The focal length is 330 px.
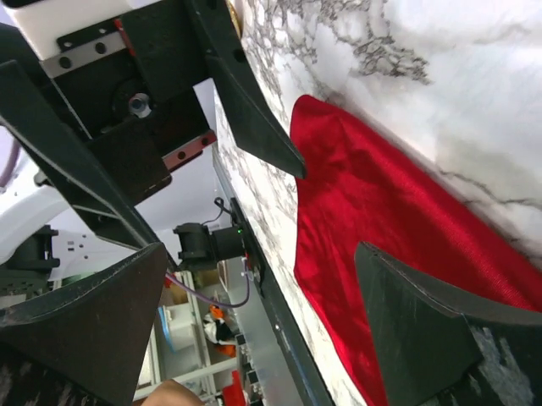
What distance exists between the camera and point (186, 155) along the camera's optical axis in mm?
234

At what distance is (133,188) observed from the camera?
214mm

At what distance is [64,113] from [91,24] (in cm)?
5.1

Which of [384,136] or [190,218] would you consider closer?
[384,136]

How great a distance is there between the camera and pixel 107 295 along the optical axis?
0.096 m

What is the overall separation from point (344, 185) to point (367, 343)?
13.6cm

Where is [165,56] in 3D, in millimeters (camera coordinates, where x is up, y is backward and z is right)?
(88, -196, -64)

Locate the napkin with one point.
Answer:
[381,245]

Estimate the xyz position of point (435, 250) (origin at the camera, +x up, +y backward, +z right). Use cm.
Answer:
(-2.5, -18.1, 8.9)

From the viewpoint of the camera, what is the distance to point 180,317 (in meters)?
2.356

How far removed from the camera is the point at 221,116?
67.6cm

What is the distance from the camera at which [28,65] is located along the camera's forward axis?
0.564 ft

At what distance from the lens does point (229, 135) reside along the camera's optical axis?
634 millimetres

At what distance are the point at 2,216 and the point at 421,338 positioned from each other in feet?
1.300

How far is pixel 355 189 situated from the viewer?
0.250m

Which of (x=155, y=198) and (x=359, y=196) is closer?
(x=359, y=196)

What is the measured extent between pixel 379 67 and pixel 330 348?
0.299 metres
